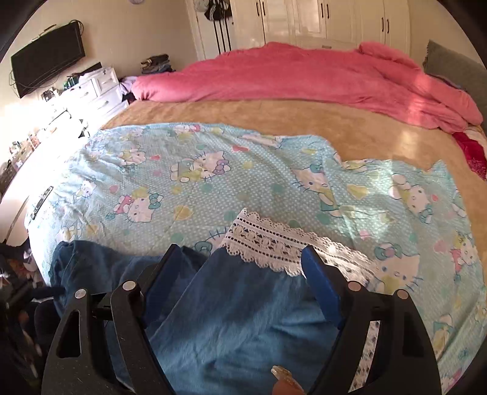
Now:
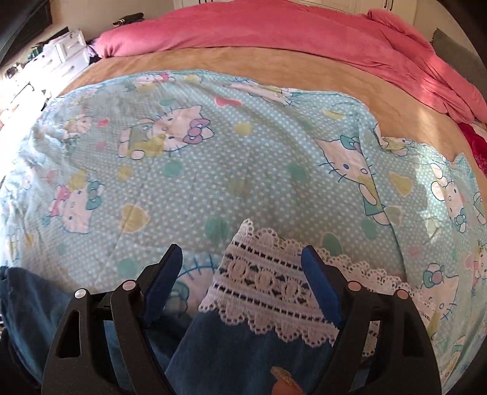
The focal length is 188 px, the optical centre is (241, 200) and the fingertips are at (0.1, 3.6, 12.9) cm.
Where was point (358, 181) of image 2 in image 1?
[318, 191]
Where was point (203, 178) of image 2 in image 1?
[224, 192]
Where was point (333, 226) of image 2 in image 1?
[296, 216]
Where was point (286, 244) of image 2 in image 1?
[263, 220]
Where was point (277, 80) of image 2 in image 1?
[274, 129]
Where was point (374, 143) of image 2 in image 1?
[336, 166]
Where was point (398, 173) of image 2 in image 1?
[355, 184]
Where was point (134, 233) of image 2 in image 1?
[183, 220]
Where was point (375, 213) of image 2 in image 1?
[330, 210]
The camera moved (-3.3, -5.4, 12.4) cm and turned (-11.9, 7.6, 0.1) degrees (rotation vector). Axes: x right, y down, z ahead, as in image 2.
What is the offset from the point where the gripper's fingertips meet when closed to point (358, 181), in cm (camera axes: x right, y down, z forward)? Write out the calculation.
Match in image 1: (318, 191)
Lens distortion: too large to triangulate
Depth ≈ 16.2 cm
Right of the camera ≈ 11.8 cm
Down from the camera ≈ -1.9 cm
From the fingertips = (right, down, depth) − fingertips = (11.8, -1.9, 16.2) − (0.1, 3.6, 12.9) = (11.7, -5.5, 3.3) cm
Between the fingers? no
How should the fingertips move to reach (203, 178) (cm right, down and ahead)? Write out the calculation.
Match in image 1: (224, 192)
Lens distortion: small
With the camera's turn undone = (224, 192) rotated by (11.9, -7.6, -0.1) degrees = (197, 151)
Shift in y = 151 − 178 = -27 px
Pixels from centre = 151 − 200 = -49 px
Depth = (focal length × move down − pixels from centre × move ahead) ÷ shift = (188 × (-5.4) − (-49) × 12.4) ÷ (-27) = (-1015.2 − (-607.6)) ÷ (-27) = -407.6 ÷ (-27) = 15.1 cm
Right of the camera = (x − centre x) × depth ÷ focal length = (203 − 241) × 15.1 ÷ 188 = -3.1 cm
Down from the camera = (y − centre y) × depth ÷ focal length = (178 − 200) × 15.1 ÷ 188 = -1.8 cm
From the fingertips = (right, down, depth) − fingertips = (-3.1, -1.8, 15.1) − (0.1, 3.6, 12.9) = (-3.2, -5.4, 2.2) cm
Between the fingers? no
